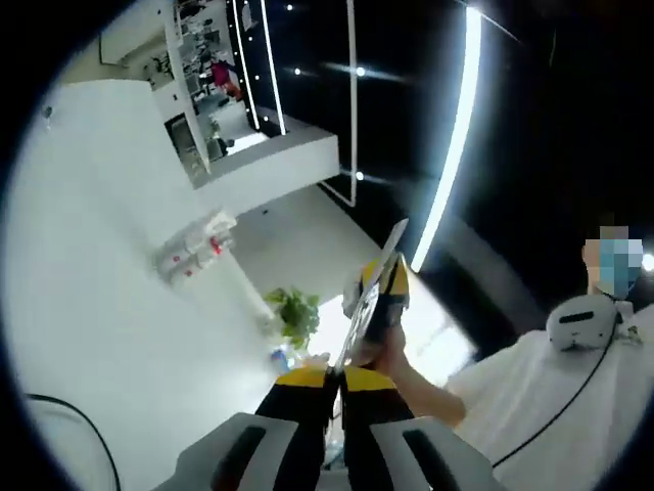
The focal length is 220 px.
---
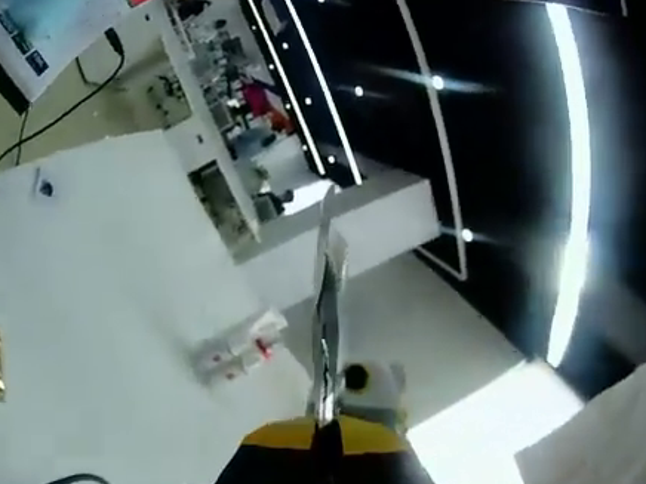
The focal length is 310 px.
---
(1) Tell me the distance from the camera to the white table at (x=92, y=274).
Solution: That's 0.33 m.
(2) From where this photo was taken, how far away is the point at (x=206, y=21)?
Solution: Approximately 4.10 m.
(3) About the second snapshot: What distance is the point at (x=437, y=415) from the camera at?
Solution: Roughly 2.30 m from the viewpoint.
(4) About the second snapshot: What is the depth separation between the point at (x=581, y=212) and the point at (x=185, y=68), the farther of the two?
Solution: 1.14 m more distance.
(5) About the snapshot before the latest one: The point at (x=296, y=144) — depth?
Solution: It's 2.50 m away.
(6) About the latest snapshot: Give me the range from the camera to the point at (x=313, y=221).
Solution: About 3.08 m from the camera.
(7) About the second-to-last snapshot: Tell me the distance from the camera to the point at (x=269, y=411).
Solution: It's about 0.06 m away.
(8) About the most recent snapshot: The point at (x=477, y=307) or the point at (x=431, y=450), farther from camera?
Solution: The more distant is the point at (x=477, y=307).
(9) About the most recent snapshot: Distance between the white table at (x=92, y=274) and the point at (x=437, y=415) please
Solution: 2.78 m
